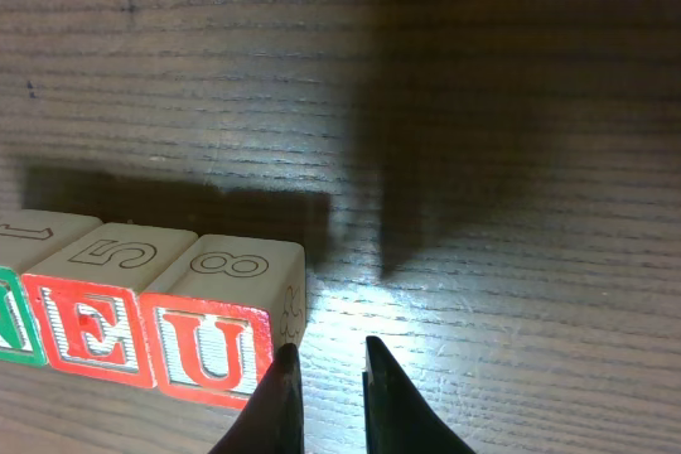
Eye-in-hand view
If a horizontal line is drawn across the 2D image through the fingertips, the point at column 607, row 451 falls below it.
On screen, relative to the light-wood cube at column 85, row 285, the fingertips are lower.
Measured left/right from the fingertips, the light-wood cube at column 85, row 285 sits 5.2 cm left.
